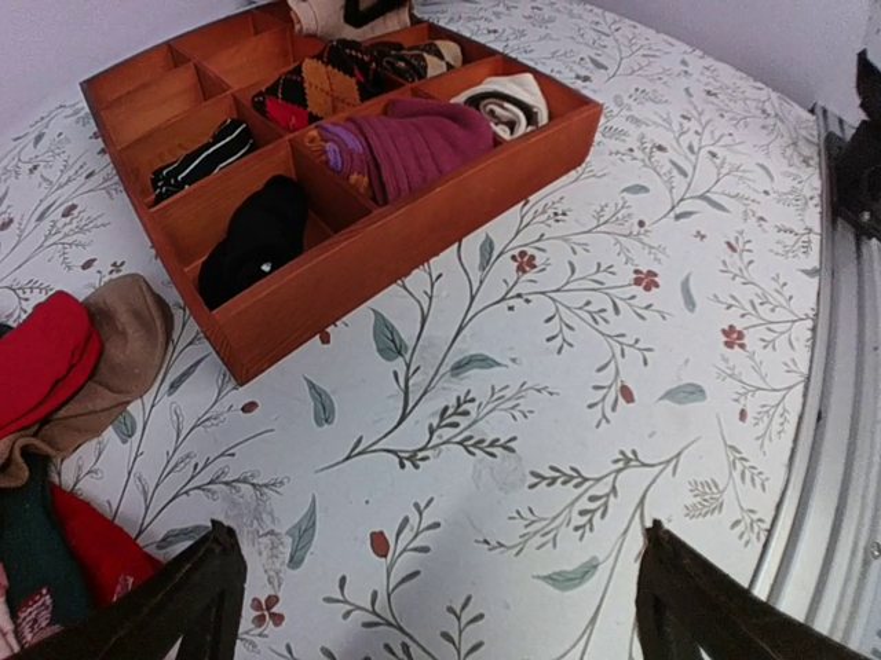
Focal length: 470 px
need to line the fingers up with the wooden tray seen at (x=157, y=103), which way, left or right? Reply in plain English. To bring the tool in line with the wooden tray seen at (x=157, y=103), nudge it left.
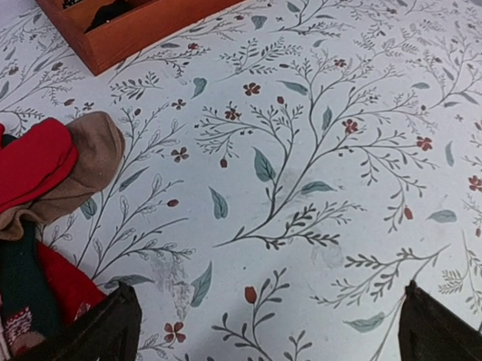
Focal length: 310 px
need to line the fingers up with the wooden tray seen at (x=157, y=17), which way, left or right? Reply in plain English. To bring the tool in line with the wooden tray seen at (x=157, y=17), nudge it left.
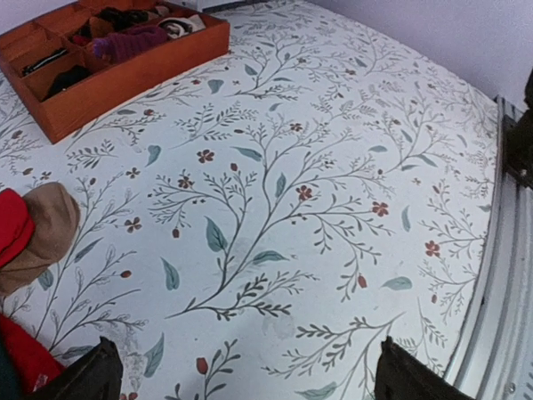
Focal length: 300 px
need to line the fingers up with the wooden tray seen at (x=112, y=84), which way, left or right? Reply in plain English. To bring the tool in line with the wooden tray seen at (x=112, y=84), nudge it left.
